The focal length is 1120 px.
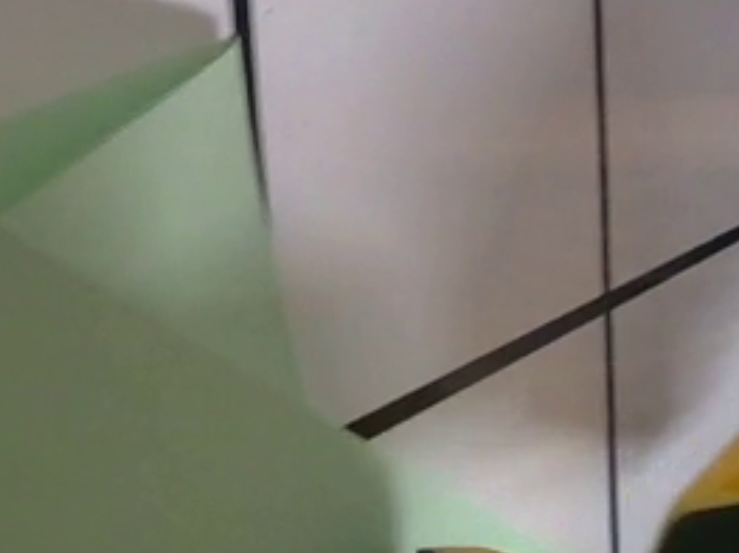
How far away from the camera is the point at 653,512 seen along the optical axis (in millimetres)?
253

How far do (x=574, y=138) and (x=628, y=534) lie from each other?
0.086 m

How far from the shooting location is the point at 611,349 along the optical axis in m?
0.229

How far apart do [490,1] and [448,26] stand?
0.045 ft

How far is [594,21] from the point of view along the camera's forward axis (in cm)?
21.3

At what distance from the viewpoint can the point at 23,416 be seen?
3.29 inches

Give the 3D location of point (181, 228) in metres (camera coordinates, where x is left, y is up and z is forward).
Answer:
(0.022, 0.006, 0.130)

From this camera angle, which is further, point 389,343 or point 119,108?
point 389,343

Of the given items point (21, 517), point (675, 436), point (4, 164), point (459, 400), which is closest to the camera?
point (21, 517)

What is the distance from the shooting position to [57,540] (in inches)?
3.05

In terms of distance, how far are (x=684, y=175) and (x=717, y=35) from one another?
37mm

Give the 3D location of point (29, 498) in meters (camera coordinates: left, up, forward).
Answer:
(0.025, -0.016, 0.079)

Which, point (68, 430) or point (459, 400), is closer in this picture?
point (68, 430)

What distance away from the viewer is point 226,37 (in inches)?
5.24

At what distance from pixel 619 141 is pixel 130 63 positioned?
129mm

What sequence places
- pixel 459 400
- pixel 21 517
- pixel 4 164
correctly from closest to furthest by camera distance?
pixel 21 517
pixel 4 164
pixel 459 400

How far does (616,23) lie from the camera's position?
22.1cm

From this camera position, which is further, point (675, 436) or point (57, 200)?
point (675, 436)

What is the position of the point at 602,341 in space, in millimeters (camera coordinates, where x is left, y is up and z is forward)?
(-45, -12, 225)

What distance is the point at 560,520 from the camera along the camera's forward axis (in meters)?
0.217

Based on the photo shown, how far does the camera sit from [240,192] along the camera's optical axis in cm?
13.7

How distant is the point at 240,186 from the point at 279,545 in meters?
0.062

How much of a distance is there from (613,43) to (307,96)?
9.5 cm
